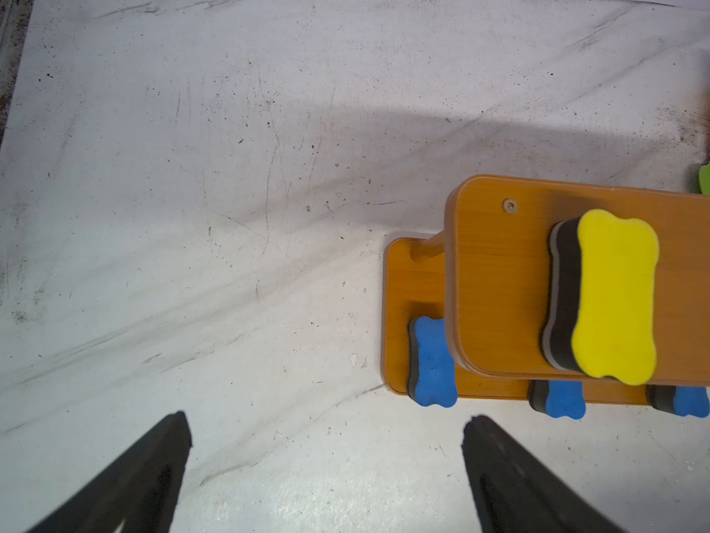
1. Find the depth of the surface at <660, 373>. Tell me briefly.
About 0.161 metres.
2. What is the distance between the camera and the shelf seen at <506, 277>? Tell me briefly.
0.157 metres or so.
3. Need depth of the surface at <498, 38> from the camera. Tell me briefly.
Approximately 0.359 metres.
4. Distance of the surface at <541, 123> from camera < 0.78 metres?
Yes.
